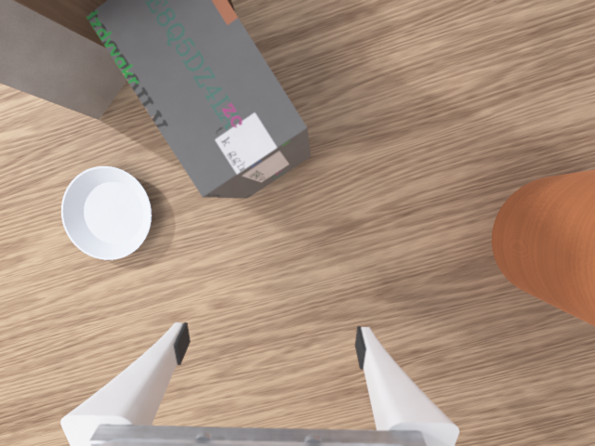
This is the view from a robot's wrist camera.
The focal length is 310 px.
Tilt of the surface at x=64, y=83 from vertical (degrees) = 0
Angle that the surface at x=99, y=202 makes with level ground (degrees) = 0
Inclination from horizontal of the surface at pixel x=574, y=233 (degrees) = 88
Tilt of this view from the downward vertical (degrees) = 5
